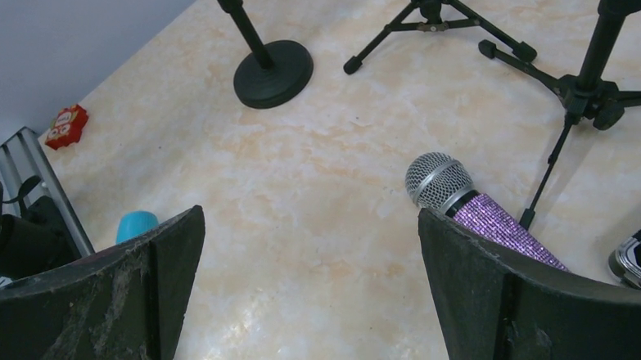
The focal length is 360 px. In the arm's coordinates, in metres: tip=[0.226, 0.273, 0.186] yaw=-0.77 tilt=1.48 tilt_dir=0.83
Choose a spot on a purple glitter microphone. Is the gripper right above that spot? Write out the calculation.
Purple glitter microphone: pixel (441, 191)
Where the gripper would land: (380, 309)
Offset right in the picture ≈ 0.063 m
Offset up in the picture ≈ 0.070 m
Picture right, in the arm's axes = (cos(yaw), sin(yaw)) = (cos(-0.77), sin(-0.77)) = (0.718, -0.696)
Picture up, in the arm's axes = (-sin(yaw), cos(yaw)) = (0.696, 0.718)
Move = offset right × picture right + offset up × picture up = 0.063 × (0.718, -0.696) + 0.070 × (0.696, 0.718) = (0.094, 0.006) m
Target = tip + move = (0.226, 0.273) + (0.094, 0.006) = (0.320, 0.279) m
Distance to move = √(0.094² + 0.006²) = 0.094 m
Lined up (within 0.02 m)? 0.094 ≥ 0.02, so no
